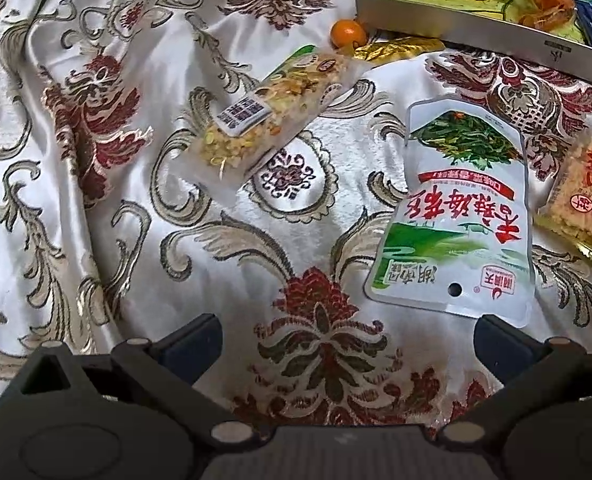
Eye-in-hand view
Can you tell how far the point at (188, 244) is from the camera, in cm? 21.5 centimeters
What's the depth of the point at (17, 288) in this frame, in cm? 19.7 centimeters
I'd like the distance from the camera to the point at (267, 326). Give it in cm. 19.1 centimeters
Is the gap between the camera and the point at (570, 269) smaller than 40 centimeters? Yes
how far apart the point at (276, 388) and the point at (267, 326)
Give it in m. 0.031 meters
